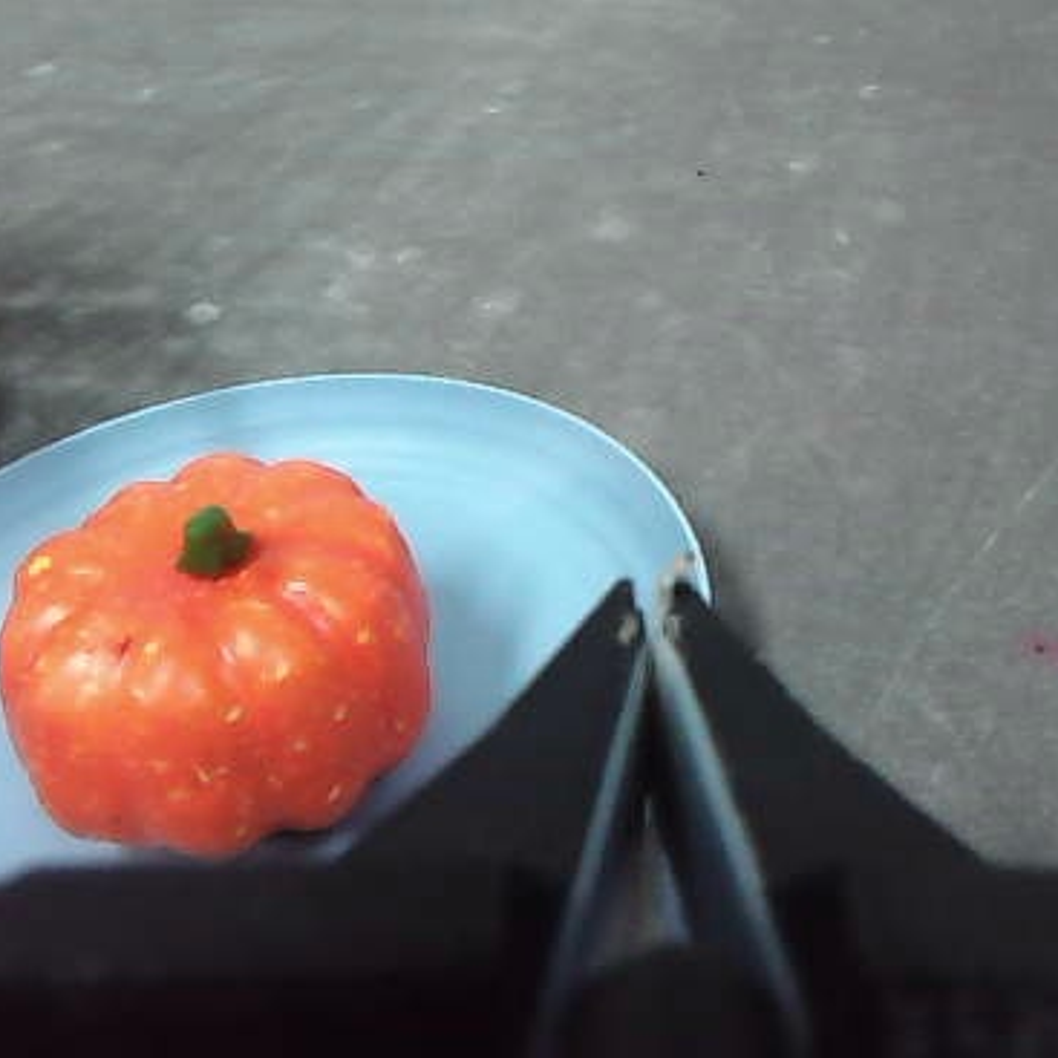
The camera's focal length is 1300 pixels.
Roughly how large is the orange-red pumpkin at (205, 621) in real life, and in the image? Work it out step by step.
Actual span ≈ 7.5 cm
Opposite edges: (165, 480), (267, 837)
Apparent span = √((267 - 165)² + (837 - 480)²) = 371 px
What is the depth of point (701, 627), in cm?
11.6
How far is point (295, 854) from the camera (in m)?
0.251
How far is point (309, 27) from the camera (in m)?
0.702
